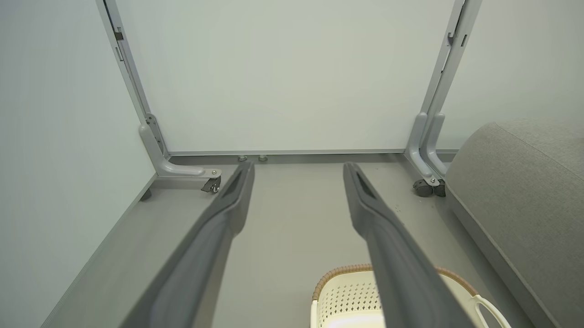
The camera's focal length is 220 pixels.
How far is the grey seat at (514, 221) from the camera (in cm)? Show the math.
Physical size ≈ 39.9 cm
Edges: (514, 120), (514, 296)
Size in the image = 296 - 120 = 176 px
Depth = focal length · physical size / size in the image = 220 · 39.9 / 176 = 49.9 cm
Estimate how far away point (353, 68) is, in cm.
71.7
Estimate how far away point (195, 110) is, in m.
0.770
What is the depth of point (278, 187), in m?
0.825
